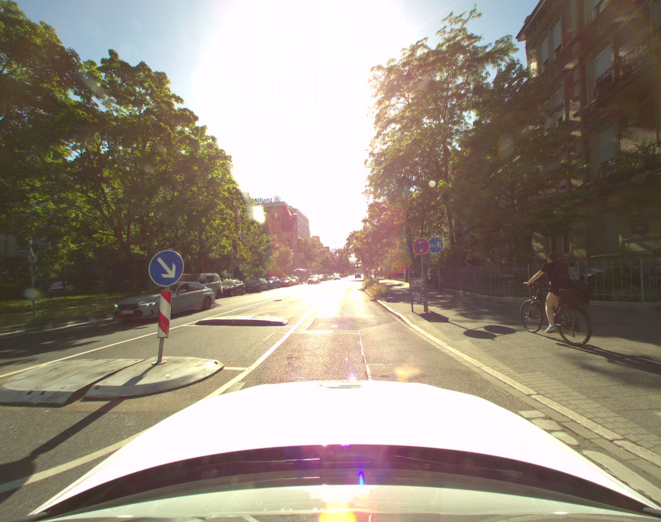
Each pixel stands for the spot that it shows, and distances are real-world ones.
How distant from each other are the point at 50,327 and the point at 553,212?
2155cm

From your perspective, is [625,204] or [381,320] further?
[625,204]

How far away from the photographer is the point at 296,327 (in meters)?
8.21

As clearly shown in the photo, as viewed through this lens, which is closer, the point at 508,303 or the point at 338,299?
the point at 508,303

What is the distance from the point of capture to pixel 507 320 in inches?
291

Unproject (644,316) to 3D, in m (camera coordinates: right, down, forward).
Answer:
(7.60, 1.33, 6.62)

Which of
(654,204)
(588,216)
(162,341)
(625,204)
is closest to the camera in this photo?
(162,341)

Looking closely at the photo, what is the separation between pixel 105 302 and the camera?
1913 cm

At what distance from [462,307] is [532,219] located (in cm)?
443

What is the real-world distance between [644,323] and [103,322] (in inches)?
649

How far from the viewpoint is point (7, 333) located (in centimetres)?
972

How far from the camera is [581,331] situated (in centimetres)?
496

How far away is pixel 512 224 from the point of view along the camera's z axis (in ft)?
41.9

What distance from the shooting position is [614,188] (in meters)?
10.7

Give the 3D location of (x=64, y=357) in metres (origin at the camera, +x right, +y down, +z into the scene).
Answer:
(-5.19, 1.87, 5.51)

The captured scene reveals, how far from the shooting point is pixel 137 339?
273 inches

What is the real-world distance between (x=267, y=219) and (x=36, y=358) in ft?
212

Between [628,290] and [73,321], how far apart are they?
2087 cm

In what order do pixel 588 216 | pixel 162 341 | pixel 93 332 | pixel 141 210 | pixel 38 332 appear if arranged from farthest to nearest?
pixel 141 210 > pixel 588 216 > pixel 38 332 > pixel 93 332 > pixel 162 341

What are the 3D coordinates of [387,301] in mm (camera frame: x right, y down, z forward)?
(3016, 2126, 14805)

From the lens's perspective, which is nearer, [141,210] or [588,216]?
[588,216]

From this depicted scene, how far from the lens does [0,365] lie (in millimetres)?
5123

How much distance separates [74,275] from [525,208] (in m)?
49.1
